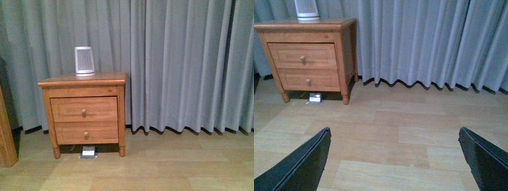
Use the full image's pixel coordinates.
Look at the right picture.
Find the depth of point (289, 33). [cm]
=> around 81.4 centimetres
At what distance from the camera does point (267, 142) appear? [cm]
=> around 77.7 centimetres
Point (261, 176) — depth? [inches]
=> around 2.5 inches
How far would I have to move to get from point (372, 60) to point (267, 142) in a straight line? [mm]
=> around 779 millimetres
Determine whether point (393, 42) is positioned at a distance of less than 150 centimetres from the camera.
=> yes
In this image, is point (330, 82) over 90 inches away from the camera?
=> no
